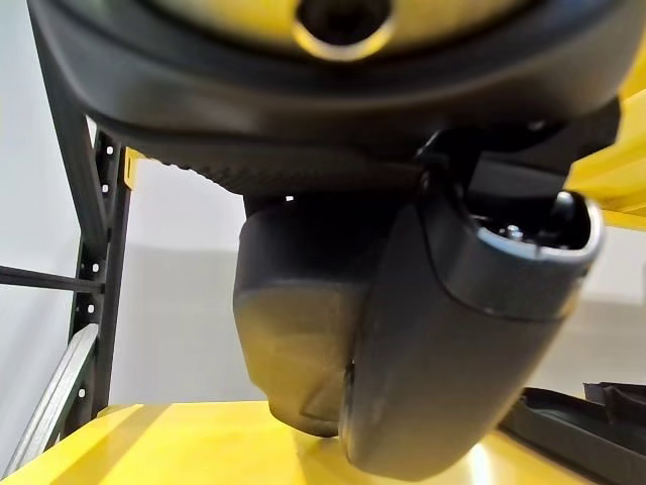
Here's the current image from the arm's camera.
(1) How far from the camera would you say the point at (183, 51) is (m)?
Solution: It's 0.046 metres away.
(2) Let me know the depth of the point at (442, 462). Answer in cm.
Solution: It's roughly 9.0 centimetres from the lens.
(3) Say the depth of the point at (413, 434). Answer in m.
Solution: Approximately 0.083 metres.
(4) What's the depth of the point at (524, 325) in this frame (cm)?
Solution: About 6.1 centimetres.
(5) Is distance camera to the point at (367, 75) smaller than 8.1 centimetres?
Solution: Yes.
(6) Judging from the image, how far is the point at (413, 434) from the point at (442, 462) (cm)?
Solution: That's roughly 1.8 centimetres.
